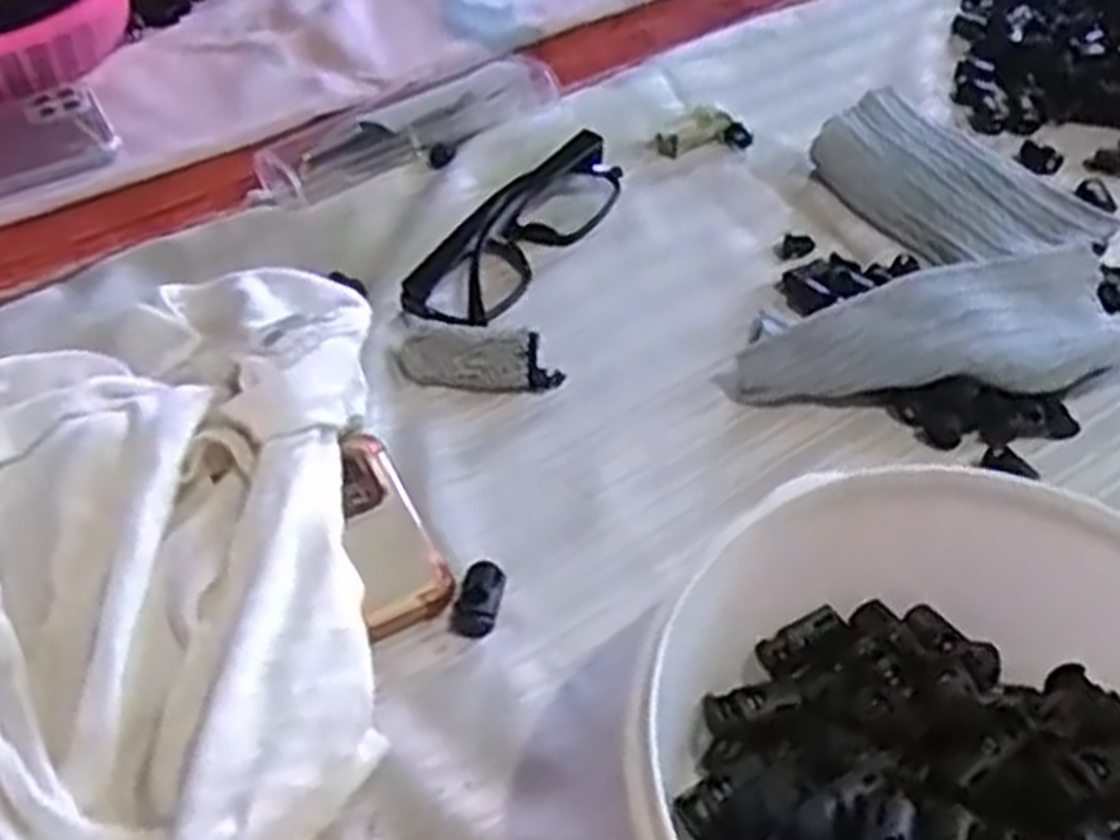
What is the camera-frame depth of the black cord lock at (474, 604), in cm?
37.8
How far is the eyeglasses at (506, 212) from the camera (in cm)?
51.4
